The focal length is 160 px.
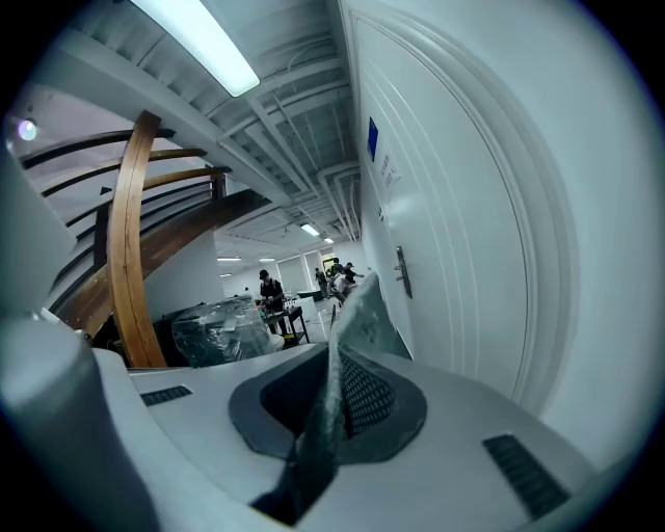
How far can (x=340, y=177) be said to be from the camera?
5.926 ft

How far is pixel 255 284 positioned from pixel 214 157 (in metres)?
3.729

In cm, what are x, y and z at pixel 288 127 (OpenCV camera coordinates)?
(-43.6, -135.7, 119.4)

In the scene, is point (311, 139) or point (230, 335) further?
point (311, 139)

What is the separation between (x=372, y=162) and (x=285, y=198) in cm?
168.7

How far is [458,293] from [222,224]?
323.9cm

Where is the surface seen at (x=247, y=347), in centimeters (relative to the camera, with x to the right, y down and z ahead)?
(-69.0, 65.2, 109.7)

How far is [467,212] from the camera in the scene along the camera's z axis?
29.0 centimetres

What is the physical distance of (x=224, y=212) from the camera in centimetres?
123.5

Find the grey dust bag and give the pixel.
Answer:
[351, 324]

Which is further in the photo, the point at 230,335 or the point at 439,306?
the point at 230,335

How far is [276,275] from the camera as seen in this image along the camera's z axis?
15.352 ft

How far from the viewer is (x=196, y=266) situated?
78.38 inches

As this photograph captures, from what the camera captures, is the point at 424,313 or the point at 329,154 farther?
the point at 329,154

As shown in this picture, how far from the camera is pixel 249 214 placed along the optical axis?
2395 millimetres

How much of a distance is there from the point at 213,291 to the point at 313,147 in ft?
8.425

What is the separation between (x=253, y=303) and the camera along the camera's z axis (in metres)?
1.385

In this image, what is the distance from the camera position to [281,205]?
2.398 m
